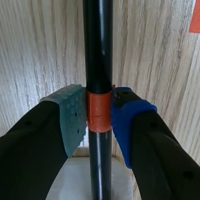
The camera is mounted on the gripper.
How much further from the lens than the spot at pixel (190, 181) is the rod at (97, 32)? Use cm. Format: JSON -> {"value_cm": 3.5}
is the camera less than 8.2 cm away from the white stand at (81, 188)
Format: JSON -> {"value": false}
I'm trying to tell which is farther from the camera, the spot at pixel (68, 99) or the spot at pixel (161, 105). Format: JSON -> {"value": "spot at pixel (161, 105)"}
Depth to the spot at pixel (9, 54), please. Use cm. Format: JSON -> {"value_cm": 12.9}
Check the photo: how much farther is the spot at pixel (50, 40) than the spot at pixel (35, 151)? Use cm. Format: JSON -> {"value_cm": 4.2}
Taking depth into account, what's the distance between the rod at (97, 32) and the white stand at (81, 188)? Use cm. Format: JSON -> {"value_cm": 11.0}
